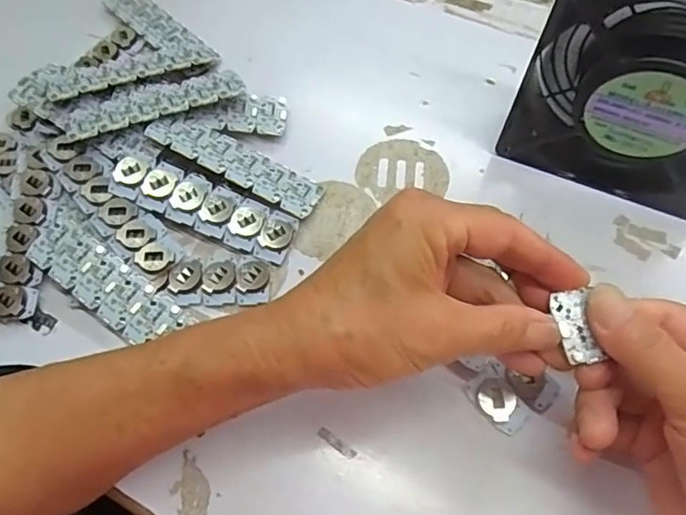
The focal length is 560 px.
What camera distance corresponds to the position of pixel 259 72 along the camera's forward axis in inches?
14.75

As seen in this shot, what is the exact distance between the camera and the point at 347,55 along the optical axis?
0.39m

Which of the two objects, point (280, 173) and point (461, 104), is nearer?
point (280, 173)

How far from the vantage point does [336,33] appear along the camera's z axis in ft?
1.32

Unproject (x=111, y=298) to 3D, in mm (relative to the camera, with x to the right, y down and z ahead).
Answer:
(-121, 22, 285)

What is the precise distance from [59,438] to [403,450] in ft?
0.49

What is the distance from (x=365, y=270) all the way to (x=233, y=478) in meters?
0.12

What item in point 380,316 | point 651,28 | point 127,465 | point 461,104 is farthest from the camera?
point 461,104

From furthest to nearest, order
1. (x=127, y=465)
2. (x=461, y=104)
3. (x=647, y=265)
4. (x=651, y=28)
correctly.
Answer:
(x=461, y=104), (x=647, y=265), (x=651, y=28), (x=127, y=465)

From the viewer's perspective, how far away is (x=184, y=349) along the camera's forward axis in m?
0.22

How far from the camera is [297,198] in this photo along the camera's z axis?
1.058ft

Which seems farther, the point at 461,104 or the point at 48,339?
the point at 461,104

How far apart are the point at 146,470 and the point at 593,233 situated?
0.27 metres

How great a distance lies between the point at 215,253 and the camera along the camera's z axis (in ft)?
1.03

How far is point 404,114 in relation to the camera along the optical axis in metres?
0.37

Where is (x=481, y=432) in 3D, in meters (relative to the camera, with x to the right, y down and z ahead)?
(0.065, 0.082, 0.271)

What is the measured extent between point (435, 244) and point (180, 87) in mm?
217

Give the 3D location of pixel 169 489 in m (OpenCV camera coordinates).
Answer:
(-0.080, 0.106, 0.253)

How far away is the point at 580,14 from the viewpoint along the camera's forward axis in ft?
0.87

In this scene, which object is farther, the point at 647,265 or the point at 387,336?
the point at 647,265

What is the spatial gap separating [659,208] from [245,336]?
0.26 meters

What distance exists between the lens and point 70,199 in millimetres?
314

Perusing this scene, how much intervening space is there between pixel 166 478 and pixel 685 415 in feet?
0.69
